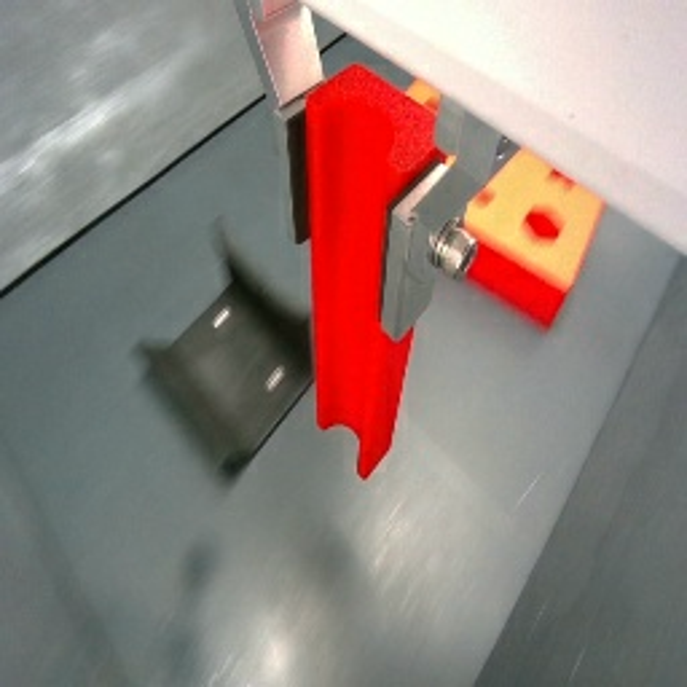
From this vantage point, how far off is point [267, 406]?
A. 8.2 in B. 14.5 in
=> B
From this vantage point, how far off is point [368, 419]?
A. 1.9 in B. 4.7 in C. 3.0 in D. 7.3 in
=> D
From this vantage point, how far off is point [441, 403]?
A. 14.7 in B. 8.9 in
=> A
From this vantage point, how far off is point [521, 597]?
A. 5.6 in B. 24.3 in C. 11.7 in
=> C
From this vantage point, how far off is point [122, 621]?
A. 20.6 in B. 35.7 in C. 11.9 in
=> C
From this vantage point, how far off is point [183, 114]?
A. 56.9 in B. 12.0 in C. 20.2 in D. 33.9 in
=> C
